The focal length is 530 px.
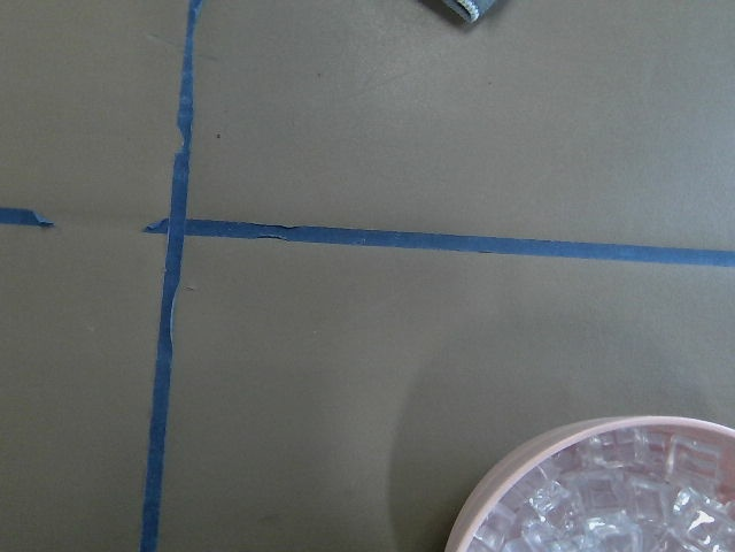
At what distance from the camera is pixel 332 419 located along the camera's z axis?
1.057 ft

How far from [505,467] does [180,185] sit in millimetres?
244

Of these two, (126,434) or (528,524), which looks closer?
(528,524)

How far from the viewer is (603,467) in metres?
0.275

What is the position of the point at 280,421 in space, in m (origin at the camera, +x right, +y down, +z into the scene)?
(-0.053, 0.089, 0.321)

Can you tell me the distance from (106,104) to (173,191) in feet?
0.228

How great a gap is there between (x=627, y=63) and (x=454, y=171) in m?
0.137

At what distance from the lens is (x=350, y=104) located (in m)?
0.336

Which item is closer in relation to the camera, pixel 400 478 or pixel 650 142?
pixel 400 478

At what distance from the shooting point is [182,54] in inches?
13.12

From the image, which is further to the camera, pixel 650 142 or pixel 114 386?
pixel 650 142

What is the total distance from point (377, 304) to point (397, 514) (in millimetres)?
127

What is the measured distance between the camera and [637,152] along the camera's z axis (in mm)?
343

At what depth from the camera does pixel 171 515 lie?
0.314 meters

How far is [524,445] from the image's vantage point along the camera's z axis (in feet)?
0.869

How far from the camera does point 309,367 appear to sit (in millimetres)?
324

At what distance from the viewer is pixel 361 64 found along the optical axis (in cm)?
33.8

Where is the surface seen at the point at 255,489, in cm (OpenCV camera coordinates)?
(-6.8, 12.8, 31.7)

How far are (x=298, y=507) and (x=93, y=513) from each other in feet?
0.394

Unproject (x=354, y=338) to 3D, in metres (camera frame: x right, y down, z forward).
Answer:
(-0.009, 0.040, 0.326)

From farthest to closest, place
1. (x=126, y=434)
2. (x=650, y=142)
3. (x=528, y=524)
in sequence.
(x=650, y=142)
(x=126, y=434)
(x=528, y=524)

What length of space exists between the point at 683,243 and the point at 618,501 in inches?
6.66

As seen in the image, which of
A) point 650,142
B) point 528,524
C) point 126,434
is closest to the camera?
point 528,524
